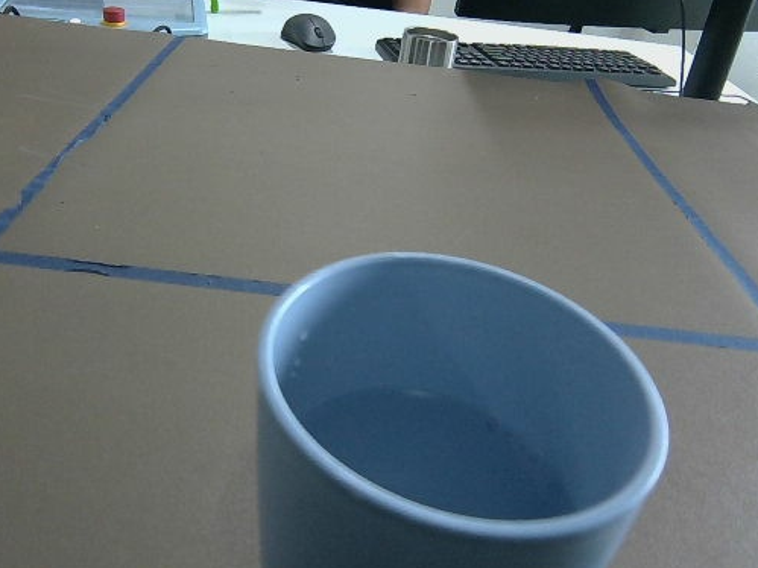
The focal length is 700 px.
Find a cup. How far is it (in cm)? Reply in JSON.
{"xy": [464, 433], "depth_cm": 18.7}
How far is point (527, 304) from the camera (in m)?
0.166
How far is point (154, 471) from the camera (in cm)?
23.6
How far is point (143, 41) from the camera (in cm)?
65.9
